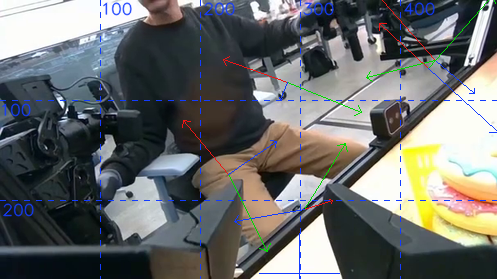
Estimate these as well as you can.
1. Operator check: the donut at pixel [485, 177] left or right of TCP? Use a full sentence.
With the gripper as reference, the donut at pixel [485, 177] sits to the right.
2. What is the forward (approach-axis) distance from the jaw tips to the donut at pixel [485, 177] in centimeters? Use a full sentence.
The axial distance from the jaws to the donut at pixel [485, 177] is 7.1 cm.
